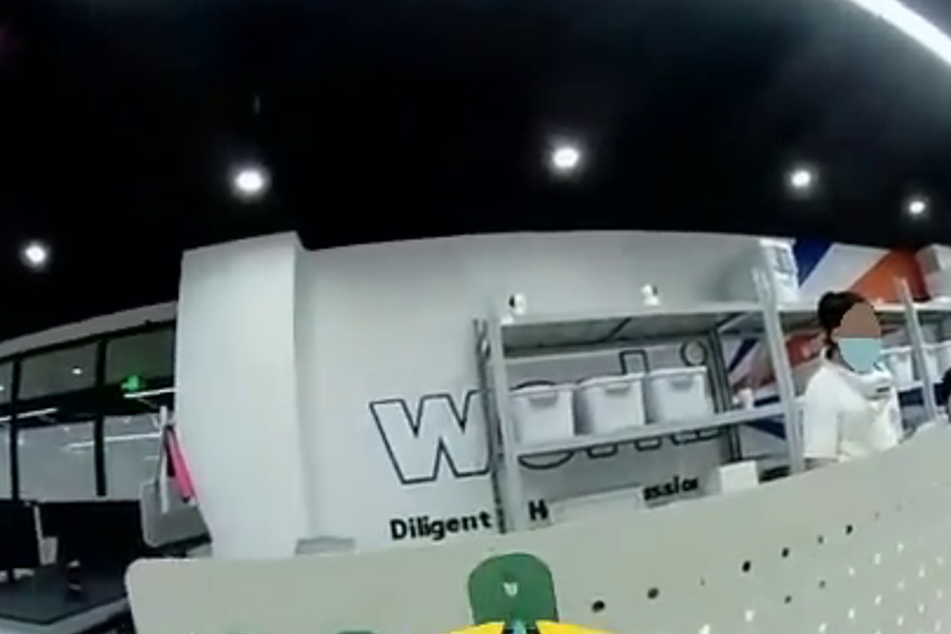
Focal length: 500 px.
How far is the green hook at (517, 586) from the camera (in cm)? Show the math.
Physical size ≈ 2.5 cm
Endpoints: (467, 589), (552, 585)
Size in pixels = √((552 − 467)² + (589 − 585)²) = 85 px
Depth = focal length × physical size / size in pixels = 500 × 2.5 / 85 = 14.7 cm
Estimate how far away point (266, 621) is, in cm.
17.6
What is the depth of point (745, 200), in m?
3.158
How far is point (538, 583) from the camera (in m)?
0.135
